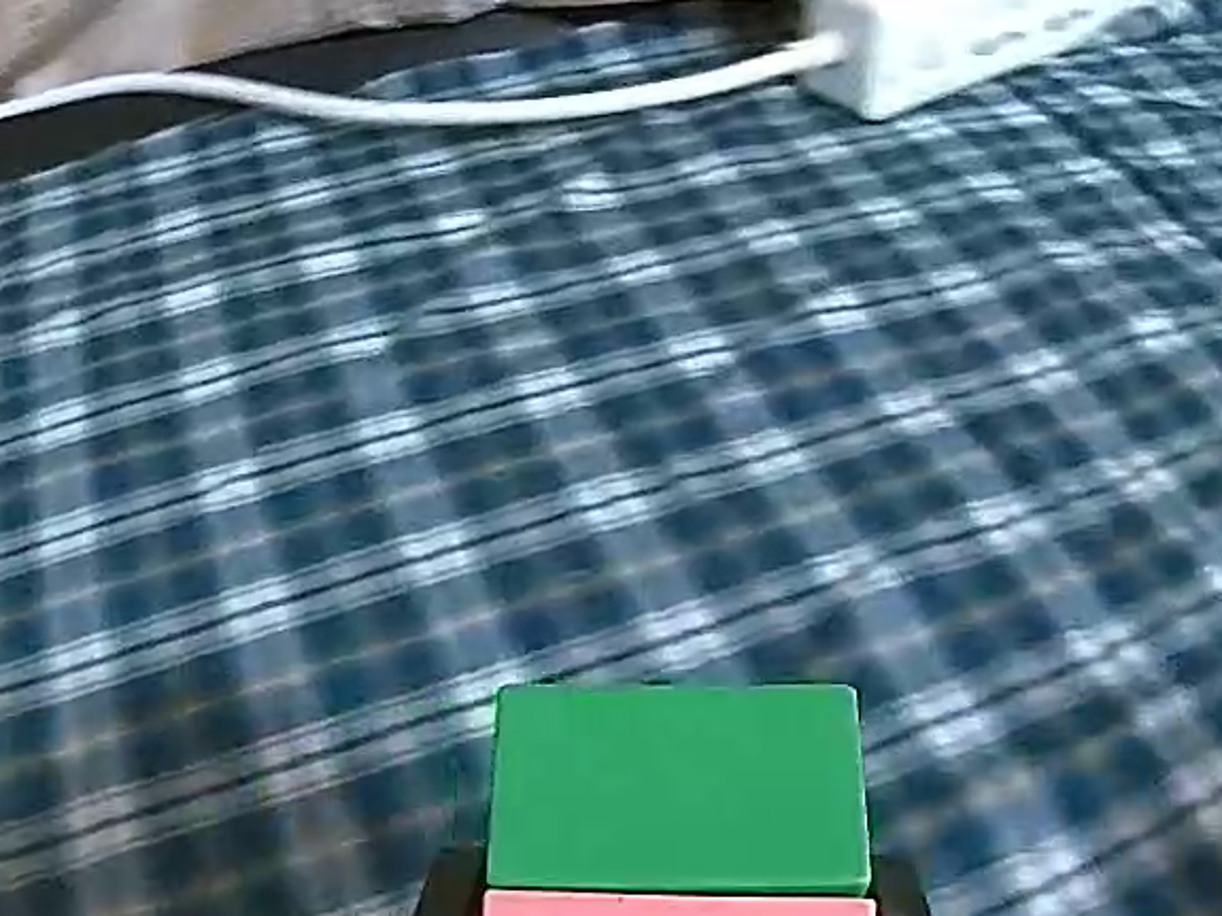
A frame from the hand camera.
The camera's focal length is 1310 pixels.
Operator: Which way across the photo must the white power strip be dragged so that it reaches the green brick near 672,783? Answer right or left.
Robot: Left.
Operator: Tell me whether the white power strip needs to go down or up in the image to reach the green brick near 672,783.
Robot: Down.
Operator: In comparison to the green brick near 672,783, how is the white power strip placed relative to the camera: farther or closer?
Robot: Farther.
